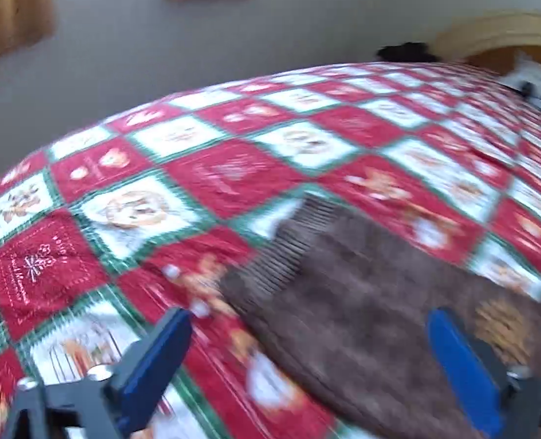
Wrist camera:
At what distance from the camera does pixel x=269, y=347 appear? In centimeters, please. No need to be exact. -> 15 centimeters
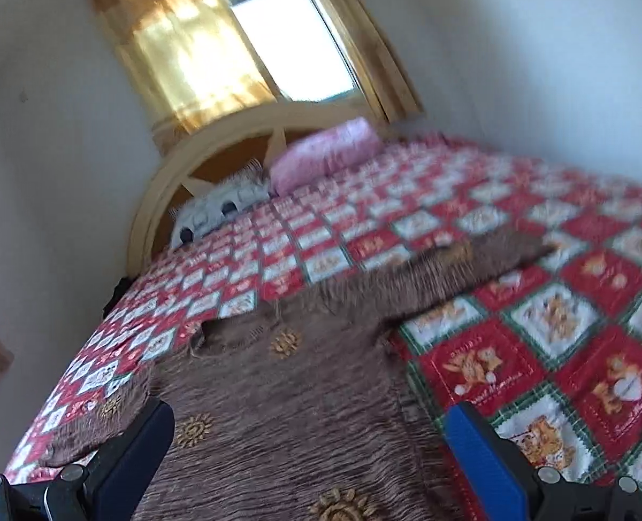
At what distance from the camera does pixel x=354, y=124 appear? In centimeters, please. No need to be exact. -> 155 centimeters
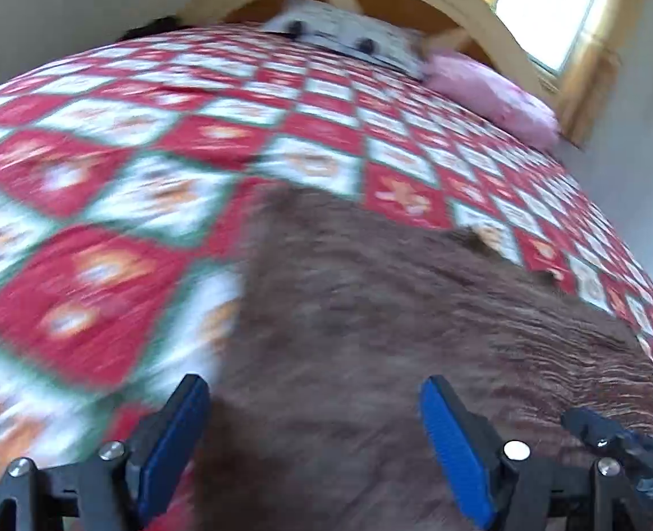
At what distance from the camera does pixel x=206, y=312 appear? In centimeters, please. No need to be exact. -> 16 centimeters
